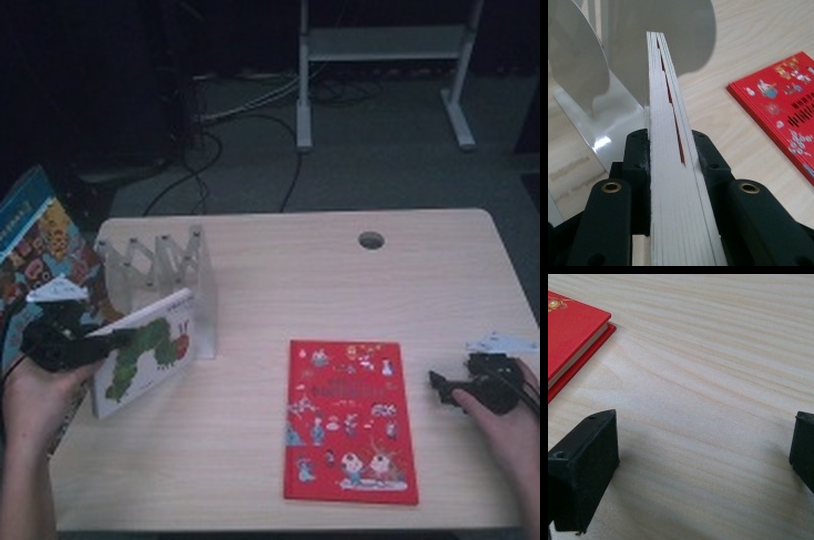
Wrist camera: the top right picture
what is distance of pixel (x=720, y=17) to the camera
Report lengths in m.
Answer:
The camera sees pixel (x=720, y=17) at a depth of 0.453 meters.
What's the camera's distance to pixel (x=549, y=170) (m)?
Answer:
Pixel (x=549, y=170) has a depth from the camera of 0.235 meters.
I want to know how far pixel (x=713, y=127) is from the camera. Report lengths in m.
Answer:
From the viewpoint of this photo, pixel (x=713, y=127) is 0.320 meters away.
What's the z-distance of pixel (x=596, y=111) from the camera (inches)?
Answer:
Pixel (x=596, y=111) has a depth from the camera of 11.2 inches.
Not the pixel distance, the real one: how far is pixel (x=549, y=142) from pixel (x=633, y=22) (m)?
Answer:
In the real scene, pixel (x=549, y=142) and pixel (x=633, y=22) are separated by 0.156 meters, point to point.
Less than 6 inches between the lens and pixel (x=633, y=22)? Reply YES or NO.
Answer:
NO
